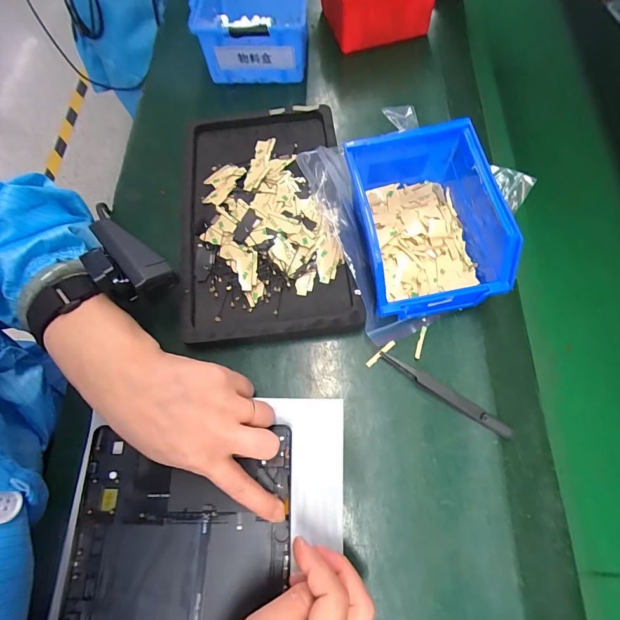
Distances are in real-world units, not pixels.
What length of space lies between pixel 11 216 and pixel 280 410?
0.240 metres

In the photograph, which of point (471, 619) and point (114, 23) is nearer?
point (471, 619)

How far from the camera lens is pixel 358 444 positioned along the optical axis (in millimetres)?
279

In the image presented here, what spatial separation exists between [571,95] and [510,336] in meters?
0.664

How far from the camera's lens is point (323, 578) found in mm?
208

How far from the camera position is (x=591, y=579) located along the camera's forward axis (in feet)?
0.823

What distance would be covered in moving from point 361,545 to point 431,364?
0.145m

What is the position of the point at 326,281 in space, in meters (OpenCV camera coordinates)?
(0.014, -0.026, 0.319)

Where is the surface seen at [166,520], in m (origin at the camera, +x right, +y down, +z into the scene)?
(-0.107, 0.156, 0.264)

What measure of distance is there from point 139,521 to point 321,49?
717 millimetres

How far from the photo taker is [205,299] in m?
0.318

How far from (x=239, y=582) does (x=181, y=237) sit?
285 millimetres

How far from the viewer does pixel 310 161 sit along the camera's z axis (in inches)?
13.51

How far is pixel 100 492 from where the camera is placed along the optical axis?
0.271 meters

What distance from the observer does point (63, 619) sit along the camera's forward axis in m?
0.243

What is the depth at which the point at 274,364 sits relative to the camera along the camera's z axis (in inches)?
12.01

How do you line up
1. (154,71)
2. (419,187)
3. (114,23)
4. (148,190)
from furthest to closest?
1. (114,23)
2. (154,71)
3. (148,190)
4. (419,187)

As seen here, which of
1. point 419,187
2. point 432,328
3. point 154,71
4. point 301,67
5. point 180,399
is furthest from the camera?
point 154,71

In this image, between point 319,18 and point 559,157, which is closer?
point 319,18

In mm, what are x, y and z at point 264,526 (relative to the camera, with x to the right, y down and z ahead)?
(-33, 159, 262)

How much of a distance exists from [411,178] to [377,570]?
1.072 ft

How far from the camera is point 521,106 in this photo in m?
0.668

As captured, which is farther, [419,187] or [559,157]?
[559,157]
